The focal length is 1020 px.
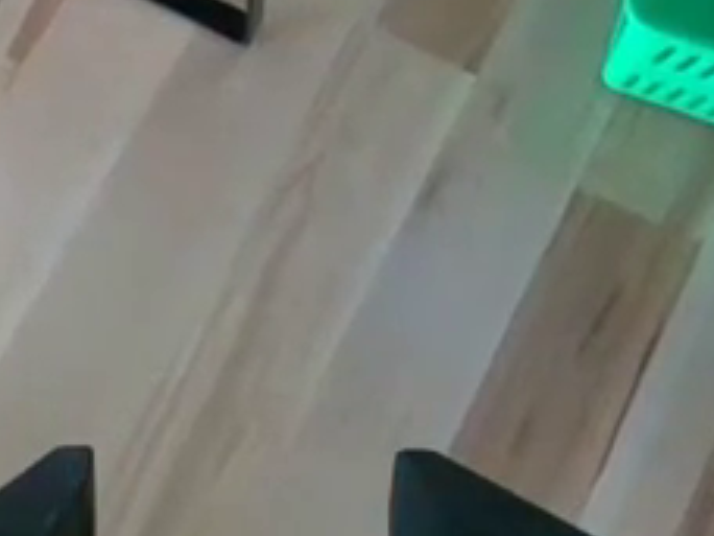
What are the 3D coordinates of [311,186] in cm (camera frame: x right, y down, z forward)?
(-1.6, -2.6, 33.3)

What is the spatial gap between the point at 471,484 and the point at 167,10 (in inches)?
10.86

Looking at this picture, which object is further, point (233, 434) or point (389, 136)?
point (389, 136)

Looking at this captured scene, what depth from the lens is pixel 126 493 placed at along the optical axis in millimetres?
298

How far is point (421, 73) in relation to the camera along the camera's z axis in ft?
1.146

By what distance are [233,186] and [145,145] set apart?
3.2 cm

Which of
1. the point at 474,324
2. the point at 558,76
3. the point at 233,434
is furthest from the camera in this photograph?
the point at 558,76

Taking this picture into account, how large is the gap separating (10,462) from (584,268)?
7.48 inches

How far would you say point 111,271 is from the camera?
1.032ft

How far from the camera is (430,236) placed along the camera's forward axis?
335mm

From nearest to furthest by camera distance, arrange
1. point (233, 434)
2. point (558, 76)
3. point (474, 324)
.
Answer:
point (233, 434), point (474, 324), point (558, 76)

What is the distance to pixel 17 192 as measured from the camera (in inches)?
12.43

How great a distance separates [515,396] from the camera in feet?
1.068

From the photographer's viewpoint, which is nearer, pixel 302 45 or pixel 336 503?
pixel 336 503

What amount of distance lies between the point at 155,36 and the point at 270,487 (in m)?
0.153

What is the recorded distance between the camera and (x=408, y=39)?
35.2cm

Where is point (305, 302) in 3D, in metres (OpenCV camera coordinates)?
(-0.017, 0.011, 0.322)

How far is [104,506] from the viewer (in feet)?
0.970

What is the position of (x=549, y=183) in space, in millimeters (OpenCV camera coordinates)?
(60, -27, 346)

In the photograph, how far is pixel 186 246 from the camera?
12.63 inches

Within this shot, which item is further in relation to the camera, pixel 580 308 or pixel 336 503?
pixel 580 308

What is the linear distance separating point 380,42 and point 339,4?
0.019 metres

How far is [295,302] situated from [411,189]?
53mm
